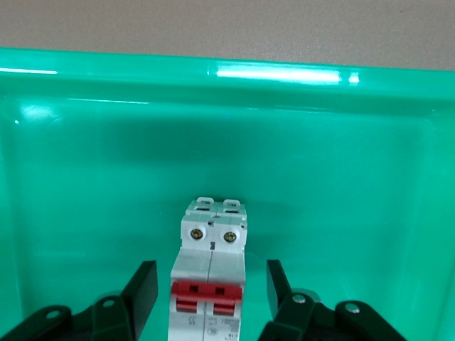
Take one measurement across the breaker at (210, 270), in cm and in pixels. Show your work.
Physical size ≈ 3.5 cm
Opposite edges: (173, 268), (245, 272)
Size in the image = √((245 − 173)² + (272 − 268)²) = 72 px
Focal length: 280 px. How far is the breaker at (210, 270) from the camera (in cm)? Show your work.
Distance = focal length × physical size ÷ size in the image = 280 × 3.5 ÷ 72 = 13.6 cm
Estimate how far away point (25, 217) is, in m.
0.194
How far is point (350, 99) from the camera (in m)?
0.155
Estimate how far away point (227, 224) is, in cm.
14.9
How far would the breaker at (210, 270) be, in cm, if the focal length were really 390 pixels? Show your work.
Distance = focal length × physical size ÷ size in the image = 390 × 3.5 ÷ 72 = 19.0 cm
